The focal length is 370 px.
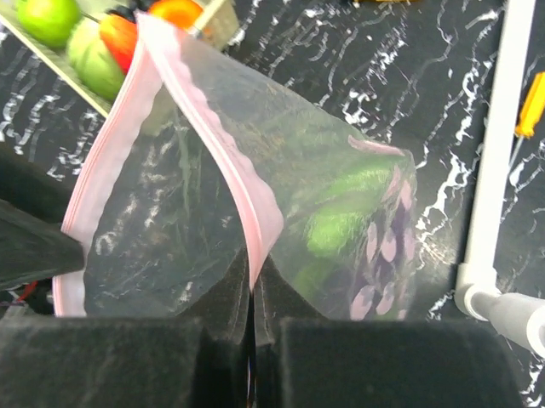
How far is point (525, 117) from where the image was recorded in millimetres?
389

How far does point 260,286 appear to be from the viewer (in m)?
0.106

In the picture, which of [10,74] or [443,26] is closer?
[443,26]

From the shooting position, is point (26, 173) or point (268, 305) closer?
point (268, 305)

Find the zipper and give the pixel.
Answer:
(215,140)

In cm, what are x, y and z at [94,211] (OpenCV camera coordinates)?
(-7.4, 0.3, 15.0)

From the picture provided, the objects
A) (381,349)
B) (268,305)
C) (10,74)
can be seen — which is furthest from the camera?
(10,74)

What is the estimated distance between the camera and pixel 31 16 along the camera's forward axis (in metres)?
0.473

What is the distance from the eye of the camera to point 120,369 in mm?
31

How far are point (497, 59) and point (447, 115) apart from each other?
0.082m

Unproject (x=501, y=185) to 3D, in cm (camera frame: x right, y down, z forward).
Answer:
(22.8, -1.8, 37.5)

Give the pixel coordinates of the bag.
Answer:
(169, 221)

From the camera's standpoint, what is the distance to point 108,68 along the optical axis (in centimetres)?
42.6

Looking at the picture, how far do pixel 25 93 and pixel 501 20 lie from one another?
65.3 cm

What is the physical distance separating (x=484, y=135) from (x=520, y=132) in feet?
0.108

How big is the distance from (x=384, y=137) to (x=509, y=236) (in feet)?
0.545

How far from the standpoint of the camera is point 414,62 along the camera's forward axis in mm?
436

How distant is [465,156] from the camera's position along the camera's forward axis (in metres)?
0.410

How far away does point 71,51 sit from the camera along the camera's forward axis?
0.431 m
